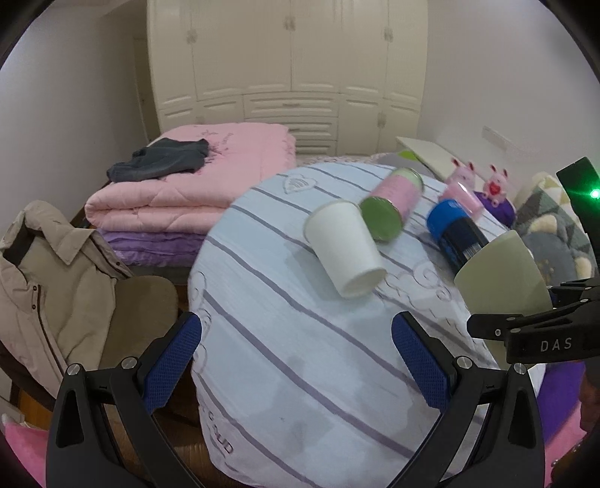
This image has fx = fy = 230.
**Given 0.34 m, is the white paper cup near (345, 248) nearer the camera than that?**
yes

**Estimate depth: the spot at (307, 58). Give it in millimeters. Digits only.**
1362

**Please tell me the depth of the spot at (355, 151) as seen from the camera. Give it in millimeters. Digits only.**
1938

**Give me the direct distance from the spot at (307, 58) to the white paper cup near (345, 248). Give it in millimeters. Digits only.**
1868

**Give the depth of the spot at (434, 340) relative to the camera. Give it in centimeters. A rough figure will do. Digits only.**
8

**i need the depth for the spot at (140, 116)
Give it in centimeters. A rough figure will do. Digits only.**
245

